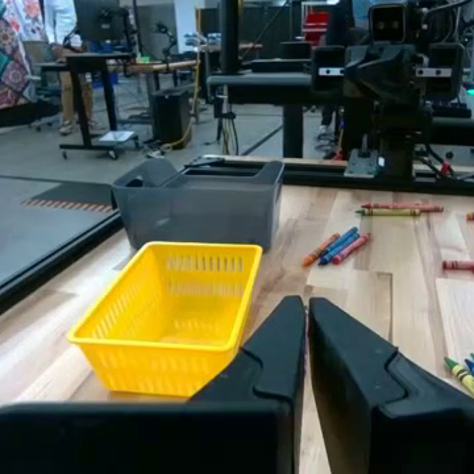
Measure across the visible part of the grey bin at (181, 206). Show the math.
True size ≈ 18.8 cm
Edge pixels: (117, 203), (278, 205)
Apparent size = √((278 − 117)² + (205 − 203)²) = 161 px
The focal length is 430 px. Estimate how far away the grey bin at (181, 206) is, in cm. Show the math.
Distance from the camera = focal length × true size ÷ apparent size = 430 × 18.8 ÷ 161 = 50.2 cm
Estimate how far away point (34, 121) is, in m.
5.617
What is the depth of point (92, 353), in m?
0.283
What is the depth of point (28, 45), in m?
5.242
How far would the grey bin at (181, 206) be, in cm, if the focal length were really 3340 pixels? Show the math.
Distance from the camera = focal length × true size ÷ apparent size = 3340 × 18.8 ÷ 161 = 390.0 cm
